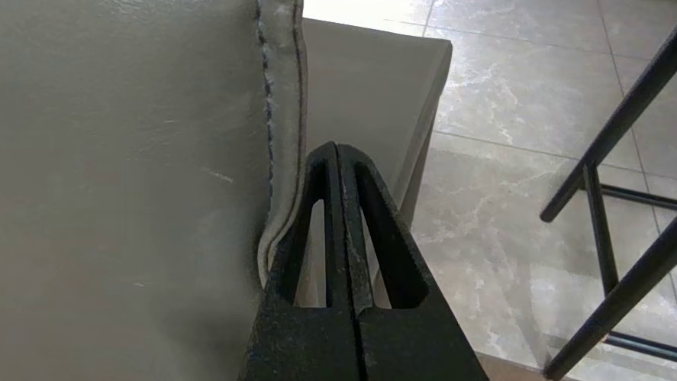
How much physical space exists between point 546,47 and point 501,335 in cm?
116.2

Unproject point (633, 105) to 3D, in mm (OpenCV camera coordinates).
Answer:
(497, -145, 873)

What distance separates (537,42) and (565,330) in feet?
3.734

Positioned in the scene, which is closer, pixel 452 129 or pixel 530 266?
pixel 530 266

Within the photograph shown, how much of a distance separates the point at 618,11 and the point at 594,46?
1.109ft

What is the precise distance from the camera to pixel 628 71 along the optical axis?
1638mm

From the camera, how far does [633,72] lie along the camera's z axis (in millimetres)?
1629

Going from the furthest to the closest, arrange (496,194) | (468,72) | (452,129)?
(468,72) > (452,129) > (496,194)

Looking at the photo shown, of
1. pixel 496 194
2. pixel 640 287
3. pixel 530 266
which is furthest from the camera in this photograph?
pixel 496 194

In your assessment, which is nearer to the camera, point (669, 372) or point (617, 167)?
point (669, 372)

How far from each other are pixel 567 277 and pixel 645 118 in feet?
2.260

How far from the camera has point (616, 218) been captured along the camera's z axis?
45.84 inches

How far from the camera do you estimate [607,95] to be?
153.0cm

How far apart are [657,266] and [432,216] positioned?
49.0 cm

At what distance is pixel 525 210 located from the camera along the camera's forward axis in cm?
116.5

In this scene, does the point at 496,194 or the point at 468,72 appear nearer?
the point at 496,194

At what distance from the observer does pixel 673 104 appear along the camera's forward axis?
151.8 cm

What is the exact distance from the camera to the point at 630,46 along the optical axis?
1756mm

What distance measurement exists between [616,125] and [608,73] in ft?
2.758

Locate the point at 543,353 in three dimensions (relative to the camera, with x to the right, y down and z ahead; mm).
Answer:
(362, 288, 913)

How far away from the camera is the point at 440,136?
1338mm

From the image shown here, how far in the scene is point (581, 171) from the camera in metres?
1.010

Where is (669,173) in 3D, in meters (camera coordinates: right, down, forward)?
(0.821, -0.043, 1.297)
